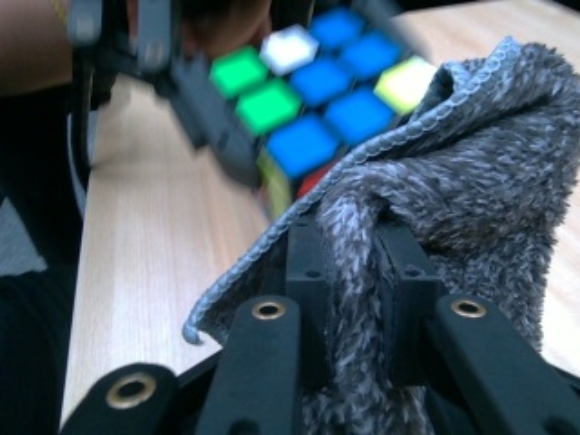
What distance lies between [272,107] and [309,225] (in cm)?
4.5

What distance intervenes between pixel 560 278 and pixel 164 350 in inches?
8.96

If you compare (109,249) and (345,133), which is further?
(109,249)

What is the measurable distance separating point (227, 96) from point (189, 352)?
14.2 centimetres

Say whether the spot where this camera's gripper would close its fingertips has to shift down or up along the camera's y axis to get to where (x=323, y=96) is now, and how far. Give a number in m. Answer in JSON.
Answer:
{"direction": "up", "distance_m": 0.043}

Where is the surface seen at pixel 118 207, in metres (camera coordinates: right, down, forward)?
(-0.121, -0.007, 0.287)

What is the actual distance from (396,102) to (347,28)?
0.038 metres

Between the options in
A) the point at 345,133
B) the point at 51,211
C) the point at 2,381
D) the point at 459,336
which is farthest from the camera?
the point at 51,211

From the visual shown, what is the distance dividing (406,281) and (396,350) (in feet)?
0.047

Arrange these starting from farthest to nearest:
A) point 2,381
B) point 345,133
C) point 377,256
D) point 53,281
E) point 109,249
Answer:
point 53,281 → point 109,249 → point 2,381 → point 345,133 → point 377,256

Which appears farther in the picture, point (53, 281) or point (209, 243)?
point (53, 281)

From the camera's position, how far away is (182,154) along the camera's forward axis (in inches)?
12.92

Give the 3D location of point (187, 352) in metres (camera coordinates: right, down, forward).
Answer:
(-0.053, 0.070, 0.208)

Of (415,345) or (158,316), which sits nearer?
(415,345)

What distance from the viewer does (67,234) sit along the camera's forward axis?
45.2 centimetres

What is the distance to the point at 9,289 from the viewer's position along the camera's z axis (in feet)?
0.978

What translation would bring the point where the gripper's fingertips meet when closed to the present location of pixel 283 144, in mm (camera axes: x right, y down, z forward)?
(-17, -28, 2)

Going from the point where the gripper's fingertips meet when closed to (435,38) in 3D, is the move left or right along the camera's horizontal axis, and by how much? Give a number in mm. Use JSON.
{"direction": "right", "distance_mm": 159}

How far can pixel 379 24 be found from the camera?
0.138 meters

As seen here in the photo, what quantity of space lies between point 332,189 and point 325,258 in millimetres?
19

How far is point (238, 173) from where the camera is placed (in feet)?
0.395

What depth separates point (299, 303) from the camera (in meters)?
0.073

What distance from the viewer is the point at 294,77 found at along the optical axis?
12.4cm

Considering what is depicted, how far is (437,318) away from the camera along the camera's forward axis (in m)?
0.066

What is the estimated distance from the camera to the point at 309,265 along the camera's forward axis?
7.6cm

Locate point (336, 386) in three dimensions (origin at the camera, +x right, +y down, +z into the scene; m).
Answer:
(0.009, 0.033, 0.077)

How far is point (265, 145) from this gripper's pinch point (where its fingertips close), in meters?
0.035
